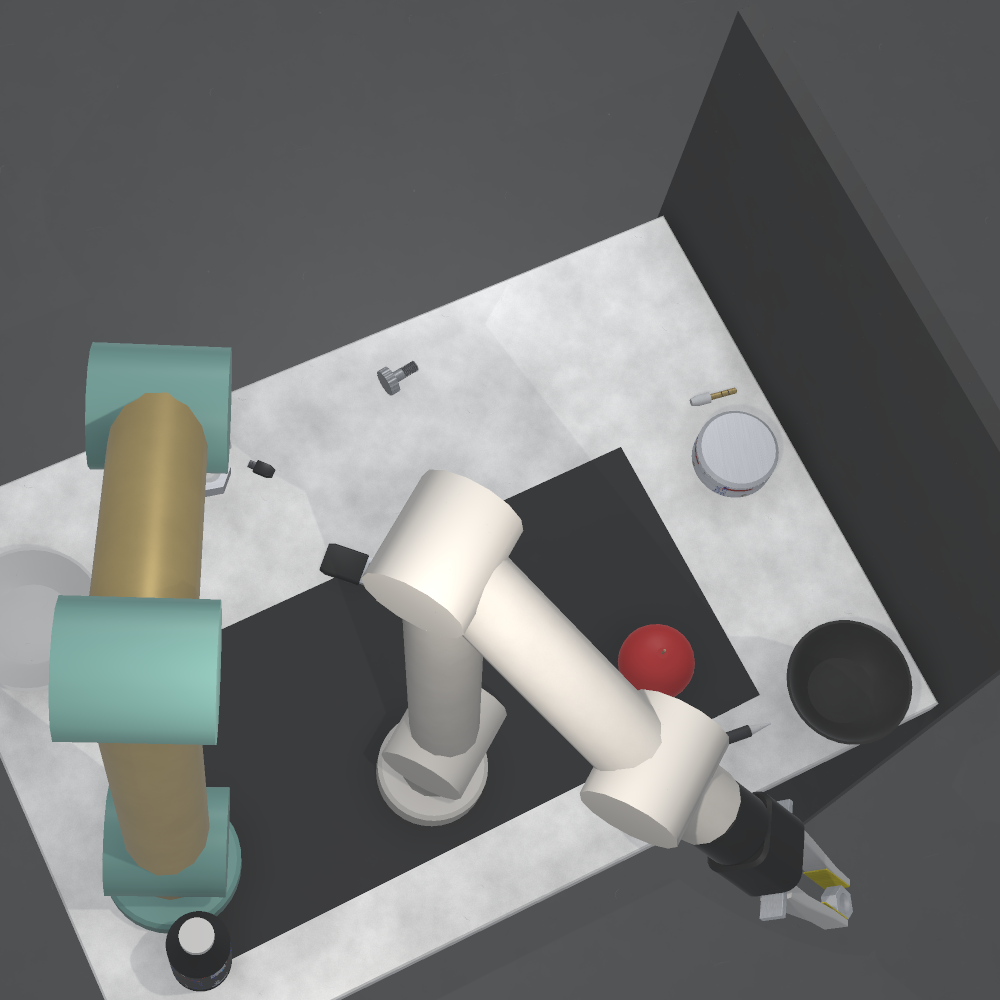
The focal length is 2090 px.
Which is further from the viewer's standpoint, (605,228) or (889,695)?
(605,228)

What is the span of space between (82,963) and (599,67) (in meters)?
1.489

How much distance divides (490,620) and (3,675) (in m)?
0.724

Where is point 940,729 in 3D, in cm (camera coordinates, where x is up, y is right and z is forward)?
(-31.1, 59.7, 283.0)

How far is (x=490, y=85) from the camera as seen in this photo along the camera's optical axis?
3090 mm

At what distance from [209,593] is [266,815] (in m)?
0.227

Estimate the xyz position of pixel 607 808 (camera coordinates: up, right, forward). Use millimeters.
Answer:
(-225, 78, 1519)

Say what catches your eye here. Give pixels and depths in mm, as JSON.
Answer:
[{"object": "can", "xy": [735, 454], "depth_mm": 2120}, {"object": "nut", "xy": [838, 899], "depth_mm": 1693}]

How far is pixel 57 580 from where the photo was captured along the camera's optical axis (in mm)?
2025

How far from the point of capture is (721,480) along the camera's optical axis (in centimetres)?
211.0

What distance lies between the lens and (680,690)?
6.635 feet

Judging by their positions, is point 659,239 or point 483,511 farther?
point 659,239

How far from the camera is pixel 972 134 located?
315.3 cm

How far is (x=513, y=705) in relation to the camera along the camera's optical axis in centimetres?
204.2

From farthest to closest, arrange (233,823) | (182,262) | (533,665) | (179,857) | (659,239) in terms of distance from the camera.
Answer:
1. (182,262)
2. (659,239)
3. (233,823)
4. (179,857)
5. (533,665)

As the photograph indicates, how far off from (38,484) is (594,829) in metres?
0.643

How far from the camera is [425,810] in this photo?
196.2 centimetres

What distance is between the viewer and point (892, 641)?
206.8 cm
